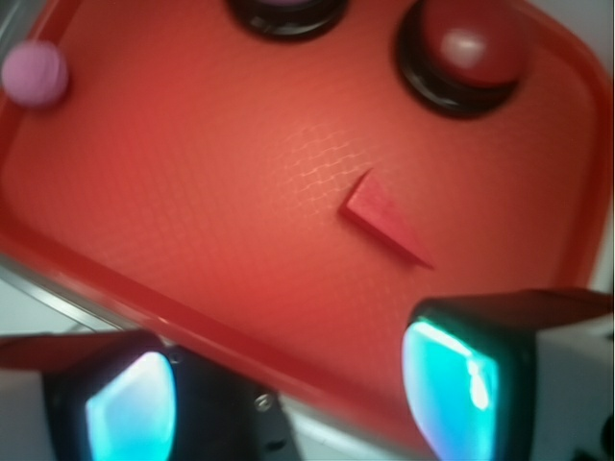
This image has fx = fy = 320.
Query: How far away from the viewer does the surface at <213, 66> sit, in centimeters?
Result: 20.1 centimeters
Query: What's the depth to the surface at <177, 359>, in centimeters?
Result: 18.4 centimeters
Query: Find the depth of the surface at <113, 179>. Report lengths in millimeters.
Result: 201 millimeters
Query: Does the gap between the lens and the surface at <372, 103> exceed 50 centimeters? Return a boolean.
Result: false
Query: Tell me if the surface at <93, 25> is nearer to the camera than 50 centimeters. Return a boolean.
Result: true
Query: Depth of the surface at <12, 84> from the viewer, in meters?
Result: 0.173 meters
